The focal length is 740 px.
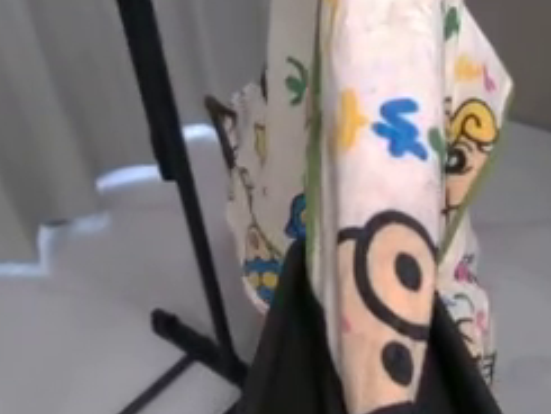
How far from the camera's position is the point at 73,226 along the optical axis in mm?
1633

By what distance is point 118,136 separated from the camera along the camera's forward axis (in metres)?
1.67

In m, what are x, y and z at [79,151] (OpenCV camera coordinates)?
(-0.410, -0.112, 1.557)

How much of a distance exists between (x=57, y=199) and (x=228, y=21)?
575 millimetres

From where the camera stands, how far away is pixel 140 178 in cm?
173.9

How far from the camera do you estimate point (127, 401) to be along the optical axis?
1258 mm

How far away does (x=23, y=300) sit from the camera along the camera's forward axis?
1482 mm

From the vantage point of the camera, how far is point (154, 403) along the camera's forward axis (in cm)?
124.1

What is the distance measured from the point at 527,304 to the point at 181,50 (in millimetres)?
936

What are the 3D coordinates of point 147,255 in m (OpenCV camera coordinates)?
(-0.270, 0.106, 1.553)

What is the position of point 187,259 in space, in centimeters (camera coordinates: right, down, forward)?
(-18.2, 11.4, 153.2)

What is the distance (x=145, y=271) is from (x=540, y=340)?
30.91 inches

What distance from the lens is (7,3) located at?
4.333 feet

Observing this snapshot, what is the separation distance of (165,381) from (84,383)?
6.19 inches

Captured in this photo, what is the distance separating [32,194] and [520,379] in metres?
1.03

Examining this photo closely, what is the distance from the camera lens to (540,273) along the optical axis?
137.9 centimetres

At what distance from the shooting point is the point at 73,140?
5.009ft
